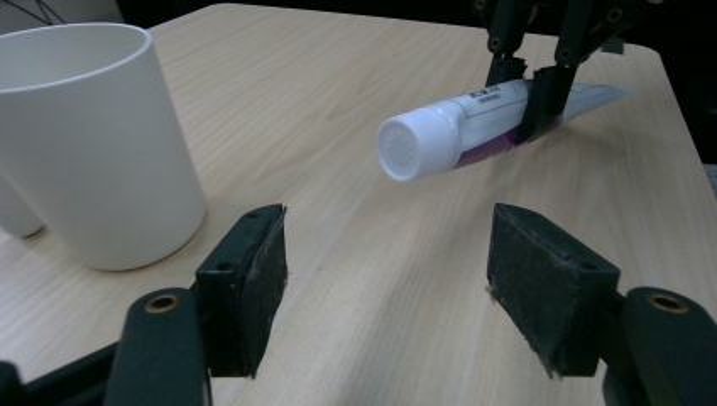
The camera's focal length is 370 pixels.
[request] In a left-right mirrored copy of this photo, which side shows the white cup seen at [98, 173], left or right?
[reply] right
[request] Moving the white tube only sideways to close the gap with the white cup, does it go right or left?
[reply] left
